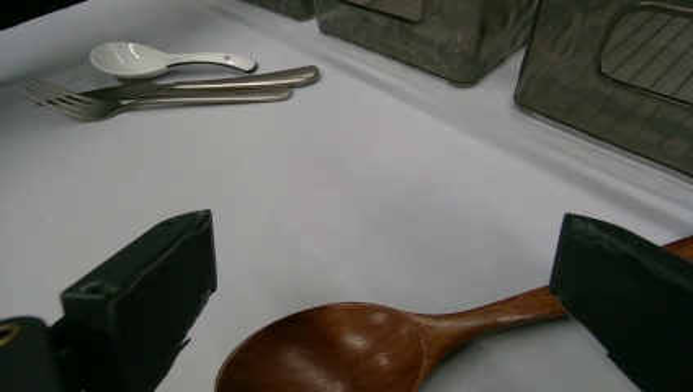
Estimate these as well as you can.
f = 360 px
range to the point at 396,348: 11 cm
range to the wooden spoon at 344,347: 12 cm
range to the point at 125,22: 38 cm
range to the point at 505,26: 21 cm
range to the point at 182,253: 7 cm
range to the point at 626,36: 22 cm
